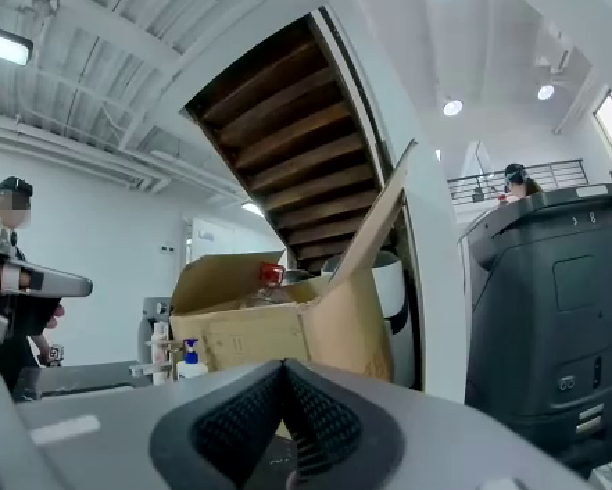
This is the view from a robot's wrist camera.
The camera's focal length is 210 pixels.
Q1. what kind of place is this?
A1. indoor workspace with white walls

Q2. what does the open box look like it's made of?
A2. cardboard

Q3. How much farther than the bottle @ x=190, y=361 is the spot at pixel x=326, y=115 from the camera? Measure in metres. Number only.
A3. 1.11

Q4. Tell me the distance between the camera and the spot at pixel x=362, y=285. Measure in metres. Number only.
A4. 0.56

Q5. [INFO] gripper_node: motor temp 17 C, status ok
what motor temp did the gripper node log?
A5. 17 C

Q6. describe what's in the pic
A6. A wrist or gripper camera view of an indoor workspace, with an open cardboard box beneath wooden stairs, a pump bottle beside it, a big dark bin on the right and people in the background.

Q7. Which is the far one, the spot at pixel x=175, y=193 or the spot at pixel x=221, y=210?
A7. spot at pixel x=221, y=210

